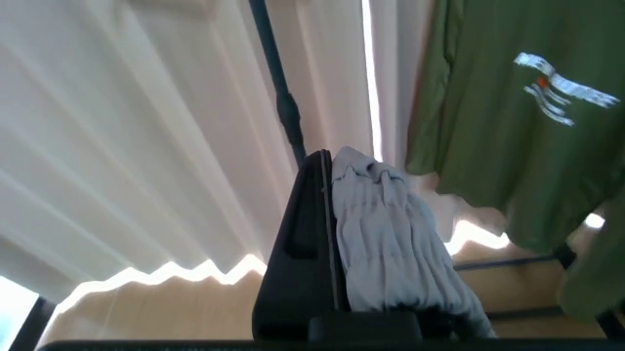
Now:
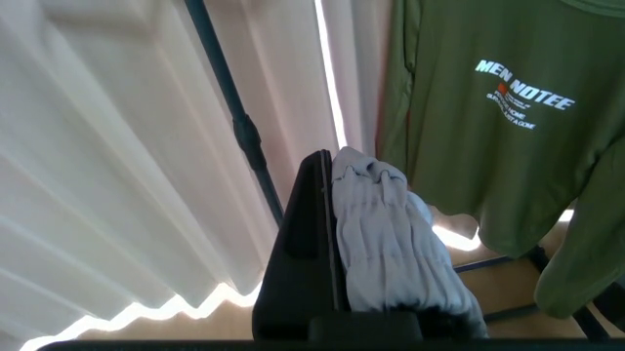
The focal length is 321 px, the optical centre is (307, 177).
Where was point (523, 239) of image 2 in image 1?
[552, 236]
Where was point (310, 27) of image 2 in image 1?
[354, 13]
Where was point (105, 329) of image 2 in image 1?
[145, 282]
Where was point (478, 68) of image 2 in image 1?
[516, 61]
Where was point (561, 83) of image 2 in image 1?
[603, 80]
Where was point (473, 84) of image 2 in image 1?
[511, 76]
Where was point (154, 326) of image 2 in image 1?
[187, 285]
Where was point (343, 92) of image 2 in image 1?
[381, 78]
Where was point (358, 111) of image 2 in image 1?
[395, 98]
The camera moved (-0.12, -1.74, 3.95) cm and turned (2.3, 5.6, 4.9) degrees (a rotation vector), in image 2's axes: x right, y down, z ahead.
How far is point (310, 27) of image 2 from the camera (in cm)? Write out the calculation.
Same point in image 1: (354, 13)
Lens distortion: small
With the camera's turn undone = (354, 13) rotated by (-2.3, -5.6, -4.9) degrees = (309, 28)
Disparity in x = 309 - 310 = -1 px, too small to triangulate
Estimated depth ~ 53.5 cm
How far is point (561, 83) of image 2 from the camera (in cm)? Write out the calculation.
Same point in image 1: (603, 80)
Lens distortion: small
With the camera's turn undone = (603, 80) rotated by (-2.3, -5.6, -4.9) degrees = (539, 79)
Disparity in x = 539 - 561 = -22 px
Pixels from centre = 539 - 307 = 232 px
Depth = (focal length * move right - pixels from centre * move ahead) / disparity = (321 * (-0.12) - 232 * 3.95) / (-22) = (-38.52 - 916.4) / (-22) = -954.92 / (-22) = 43.4 cm
